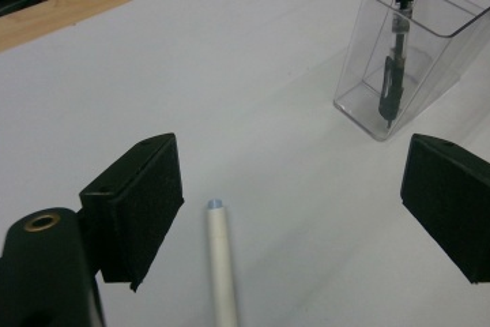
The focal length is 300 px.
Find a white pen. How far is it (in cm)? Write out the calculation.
Pixel: (219, 259)
Edges: (210, 264), (232, 262)
Apparent span = √((232 - 210)² + (264 - 262)²) = 22 px
Real span ≈ 1.4 cm
Depth = focal length · real span / apparent span = 300 · 1.4 / 22 = 19.1 cm
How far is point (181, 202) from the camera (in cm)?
10.4
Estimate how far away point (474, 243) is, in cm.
7.7
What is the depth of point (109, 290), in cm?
18.8
